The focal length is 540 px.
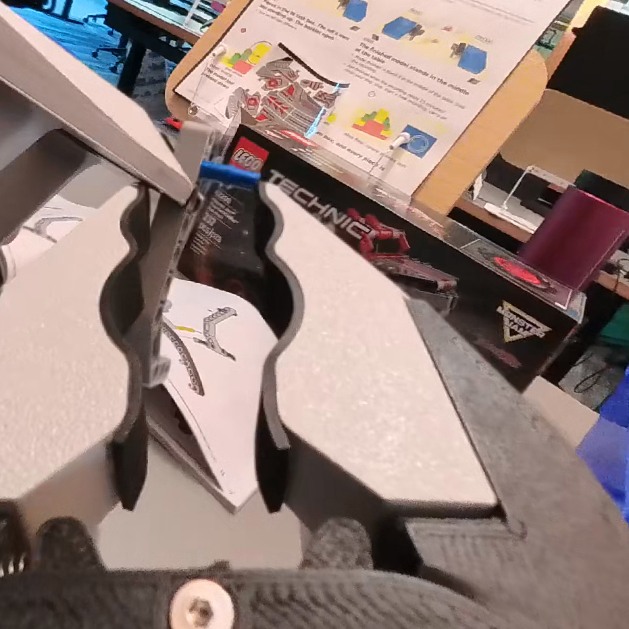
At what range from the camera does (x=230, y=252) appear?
0.44 metres

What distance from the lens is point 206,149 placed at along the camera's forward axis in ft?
0.44

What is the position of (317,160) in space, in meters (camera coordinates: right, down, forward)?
(-0.002, -0.122, 0.415)

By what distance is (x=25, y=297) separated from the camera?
0.09 meters

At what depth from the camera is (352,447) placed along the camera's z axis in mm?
74

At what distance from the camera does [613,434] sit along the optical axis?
0.41 m

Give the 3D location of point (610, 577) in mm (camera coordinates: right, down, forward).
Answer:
(29, 26, 69)

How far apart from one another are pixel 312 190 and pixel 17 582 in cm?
36.9

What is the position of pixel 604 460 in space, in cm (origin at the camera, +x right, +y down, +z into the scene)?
(16.6, 8.1, 39.2)

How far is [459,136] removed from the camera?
1.670ft

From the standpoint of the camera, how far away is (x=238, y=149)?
417mm

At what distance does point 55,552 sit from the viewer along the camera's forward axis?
5.7 cm

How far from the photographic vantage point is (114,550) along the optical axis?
236 millimetres
